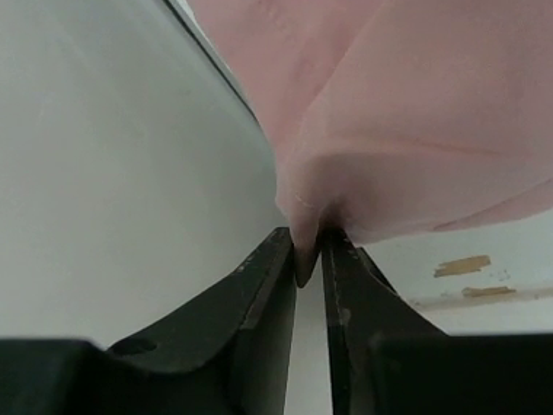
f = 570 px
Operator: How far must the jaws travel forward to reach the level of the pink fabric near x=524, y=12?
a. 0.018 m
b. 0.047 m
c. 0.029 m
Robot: c.
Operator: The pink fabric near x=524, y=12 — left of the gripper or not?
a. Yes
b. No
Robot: b.
